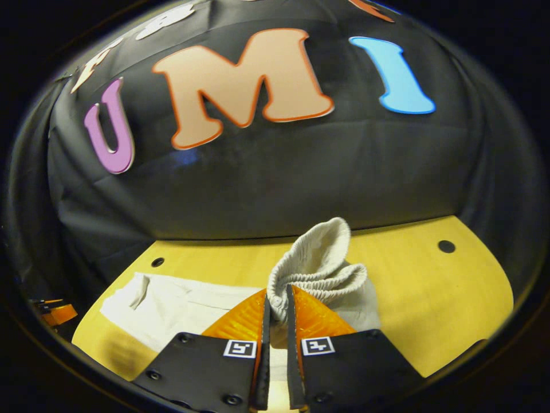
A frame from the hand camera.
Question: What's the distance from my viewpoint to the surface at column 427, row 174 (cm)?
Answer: 38.1

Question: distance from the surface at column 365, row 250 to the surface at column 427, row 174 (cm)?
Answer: 31.7

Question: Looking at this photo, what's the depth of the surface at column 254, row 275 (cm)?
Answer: 43.8

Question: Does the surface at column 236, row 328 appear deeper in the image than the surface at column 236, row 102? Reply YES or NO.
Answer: NO.

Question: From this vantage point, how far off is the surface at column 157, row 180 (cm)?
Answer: 43.3

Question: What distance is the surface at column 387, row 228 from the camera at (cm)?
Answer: 51.8

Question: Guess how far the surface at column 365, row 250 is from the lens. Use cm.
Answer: 45.1

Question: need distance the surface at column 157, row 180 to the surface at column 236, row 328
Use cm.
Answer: 49.6

